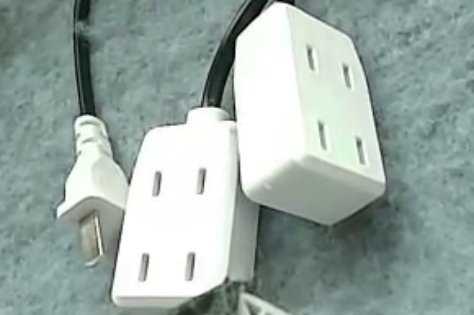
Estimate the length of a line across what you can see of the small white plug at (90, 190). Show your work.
Real size ≈ 1.5 cm
Opposite edges: (66, 186), (124, 197)
Size in the image = sqrt((124 - 66)^2 + (197 - 186)^2) = 59 px
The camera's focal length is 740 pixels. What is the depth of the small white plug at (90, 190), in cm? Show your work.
Depth = focal length * real size / size in the image = 740 * 1.5 / 59 = 18.8 cm
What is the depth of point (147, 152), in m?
0.188
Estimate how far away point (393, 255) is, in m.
0.173
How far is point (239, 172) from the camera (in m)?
0.179
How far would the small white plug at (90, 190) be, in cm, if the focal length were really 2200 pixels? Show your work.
Depth = focal length * real size / size in the image = 2200 * 1.5 / 59 = 55.9 cm
